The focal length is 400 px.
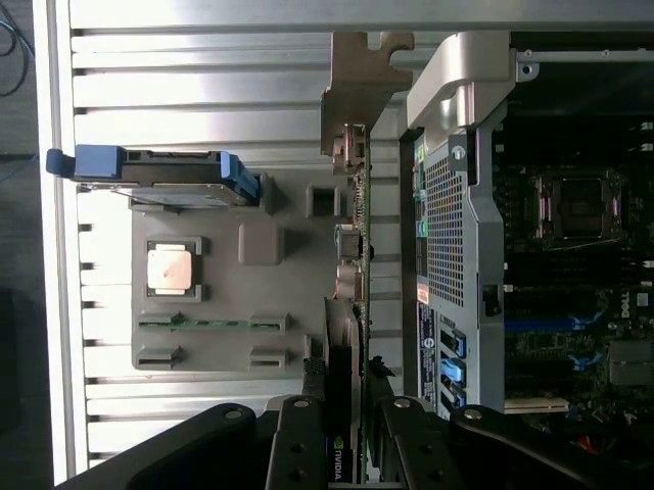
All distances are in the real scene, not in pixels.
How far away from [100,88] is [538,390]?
545mm

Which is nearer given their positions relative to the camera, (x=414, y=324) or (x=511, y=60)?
(x=511, y=60)

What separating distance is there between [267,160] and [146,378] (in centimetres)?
25.9

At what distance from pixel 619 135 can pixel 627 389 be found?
25.9 centimetres

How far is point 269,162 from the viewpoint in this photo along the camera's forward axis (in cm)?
41.4

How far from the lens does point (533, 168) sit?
0.399 meters

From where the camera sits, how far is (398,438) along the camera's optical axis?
0.288 feet

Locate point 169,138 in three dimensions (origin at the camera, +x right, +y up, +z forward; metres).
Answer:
(-0.162, 0.115, 0.413)

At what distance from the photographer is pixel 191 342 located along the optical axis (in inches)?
16.12

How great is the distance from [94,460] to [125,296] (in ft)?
0.583

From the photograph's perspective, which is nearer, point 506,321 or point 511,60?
point 511,60

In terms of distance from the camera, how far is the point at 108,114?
16.26 inches

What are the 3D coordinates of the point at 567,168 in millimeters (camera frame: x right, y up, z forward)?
(242, 81, 400)

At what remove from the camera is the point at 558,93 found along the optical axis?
33.0cm

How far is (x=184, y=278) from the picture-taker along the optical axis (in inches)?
15.45

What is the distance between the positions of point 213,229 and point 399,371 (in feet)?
0.789

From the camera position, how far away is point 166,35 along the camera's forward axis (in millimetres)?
412

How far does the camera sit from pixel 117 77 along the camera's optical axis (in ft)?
1.353

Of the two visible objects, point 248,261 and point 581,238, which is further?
point 581,238

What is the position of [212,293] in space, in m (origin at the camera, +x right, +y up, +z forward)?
(-0.116, -0.044, 0.408)

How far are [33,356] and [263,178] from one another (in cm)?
146.2
